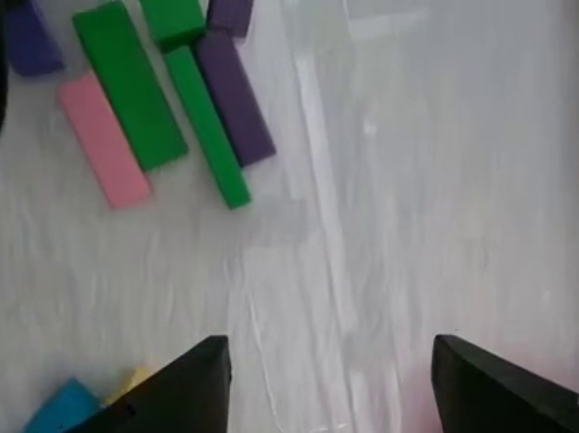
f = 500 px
(1) Which appears later when sweeping across the photo from right to left, the pink block @ (85, 101) or the purple block @ (219, 63)?
Solution: The pink block
(2) If I tell a helper to swap the purple block @ (219, 63) with the pink block @ (85, 101), in which direction would they carry the pink block @ (85, 101) across the image, left or right?
Solution: Right
